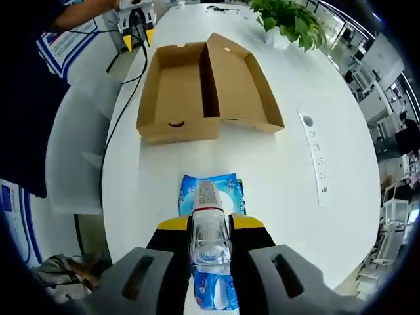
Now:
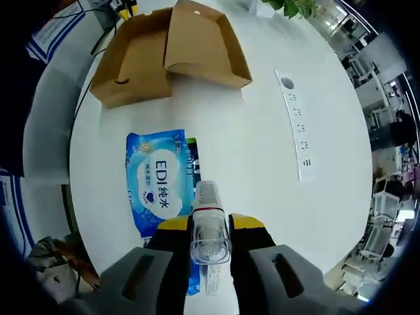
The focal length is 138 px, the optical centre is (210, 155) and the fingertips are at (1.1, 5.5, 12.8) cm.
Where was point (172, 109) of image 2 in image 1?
[220, 153]
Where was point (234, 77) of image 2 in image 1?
[270, 125]
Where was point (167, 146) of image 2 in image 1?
[221, 187]
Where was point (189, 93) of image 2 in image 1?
[234, 137]
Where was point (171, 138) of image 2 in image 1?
[225, 181]
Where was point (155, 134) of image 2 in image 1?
[212, 179]
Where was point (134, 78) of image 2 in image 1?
[188, 122]
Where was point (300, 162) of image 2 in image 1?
[319, 189]
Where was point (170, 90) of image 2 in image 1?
[217, 133]
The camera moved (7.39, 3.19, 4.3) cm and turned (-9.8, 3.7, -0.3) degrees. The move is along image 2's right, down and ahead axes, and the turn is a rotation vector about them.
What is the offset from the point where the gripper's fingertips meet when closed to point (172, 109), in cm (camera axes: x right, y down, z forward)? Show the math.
Same point in image 1: (220, 153)
Lens distortion: small
Corrected for the turn = (220, 153) rotated by (9.8, -3.7, 0.3) degrees = (211, 129)
Shift in x = 211 - 172 = 39 px
Pixels from centre = 211 - 210 = 1 px
Depth = (focal length × move right - pixels from centre × move ahead) / shift = (138 × 7.39 - 1 × 4.3) / 39 = (1019.82 - 4.3) / 39 = 1015.52 / 39 = 26.0 cm
Right of the camera ≈ -7.5 cm
Down from the camera ≈ -9.0 cm
From the fingertips = (right, down, depth) - fingertips = (-7.5, -9.0, 26.0) - (1.1, 5.5, 12.8) = (-8.6, -14.5, 13.2) cm
Between the fingers? no
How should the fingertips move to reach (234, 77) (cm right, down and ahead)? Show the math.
Same point in image 1: (270, 125)
Lens distortion: too large to triangulate
Depth ≈ 20.9 cm
Right of the camera ≈ 4.2 cm
Down from the camera ≈ -13.3 cm
From the fingertips = (right, down, depth) - fingertips = (4.2, -13.3, 20.9) - (1.1, 5.5, 12.8) = (3.1, -18.8, 8.1) cm
Between the fingers? no
